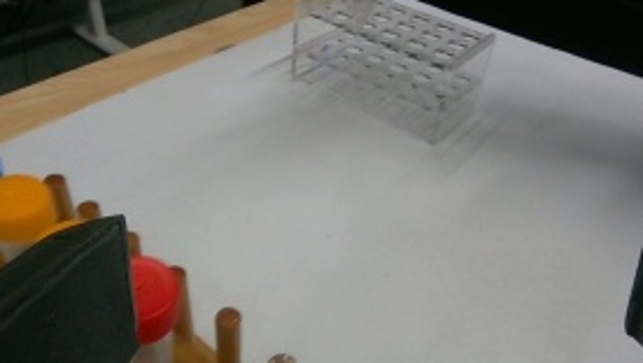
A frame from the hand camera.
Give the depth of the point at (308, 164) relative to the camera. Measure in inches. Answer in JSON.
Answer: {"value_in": 15.4}
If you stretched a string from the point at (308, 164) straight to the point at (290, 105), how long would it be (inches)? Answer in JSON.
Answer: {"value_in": 3.3}
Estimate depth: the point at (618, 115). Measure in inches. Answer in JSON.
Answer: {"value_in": 19.2}
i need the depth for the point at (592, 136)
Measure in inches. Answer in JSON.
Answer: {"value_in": 17.9}
